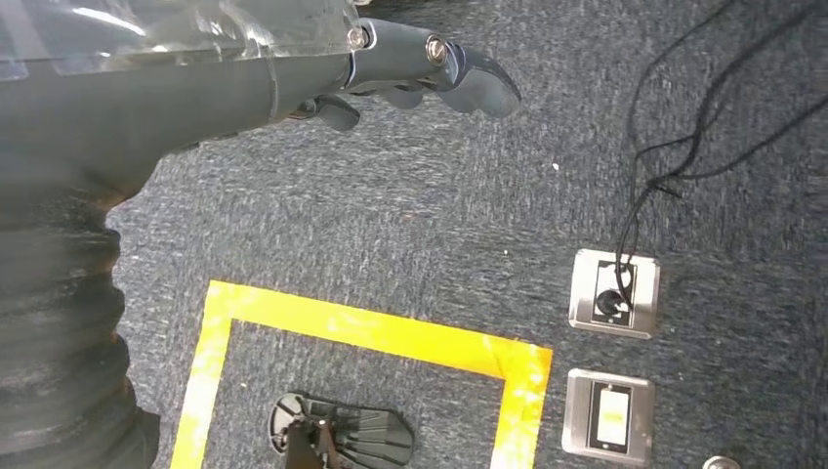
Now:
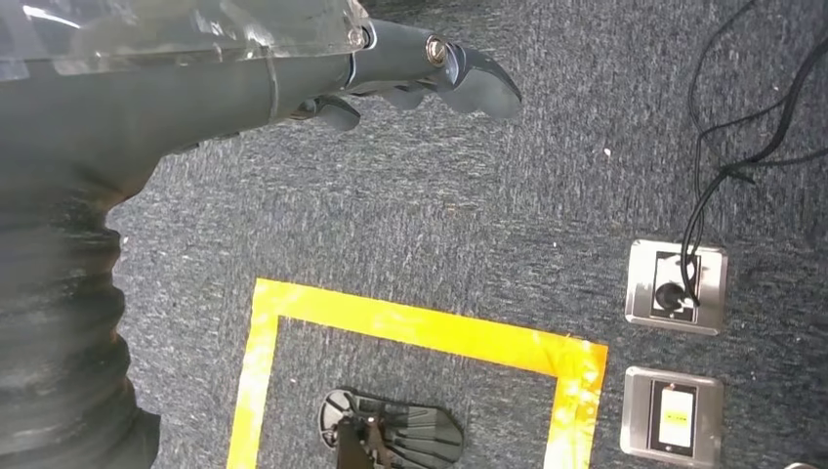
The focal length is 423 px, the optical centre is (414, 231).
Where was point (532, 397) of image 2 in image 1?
[481, 399]
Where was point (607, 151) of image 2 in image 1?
[556, 166]
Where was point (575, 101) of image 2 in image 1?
[527, 118]
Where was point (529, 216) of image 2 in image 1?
[482, 224]
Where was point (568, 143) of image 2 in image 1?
[520, 156]
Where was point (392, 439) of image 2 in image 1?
[342, 442]
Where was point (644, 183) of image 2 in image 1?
[588, 196]
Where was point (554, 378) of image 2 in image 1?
[502, 381]
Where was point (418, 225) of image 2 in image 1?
[376, 230]
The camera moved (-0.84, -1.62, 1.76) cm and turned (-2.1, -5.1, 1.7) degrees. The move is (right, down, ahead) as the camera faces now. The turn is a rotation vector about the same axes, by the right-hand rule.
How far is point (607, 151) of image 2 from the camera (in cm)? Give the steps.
Same point in image 1: (556, 166)
Lens distortion: small
With the camera's turn undone = (556, 166) rotated by (2.1, 5.1, -1.7) degrees = (598, 143)
Disparity in x = 598 − 607 = -9 px, too small to triangulate
Depth ≈ 61.1 cm
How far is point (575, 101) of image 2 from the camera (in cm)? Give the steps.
Same point in image 1: (527, 118)
Lens distortion: small
With the camera's turn undone = (527, 118) rotated by (2.1, 5.1, -1.7) degrees = (566, 94)
Disparity in x = 566 − 575 = -9 px, too small to triangulate
Depth ≈ 63.1 cm
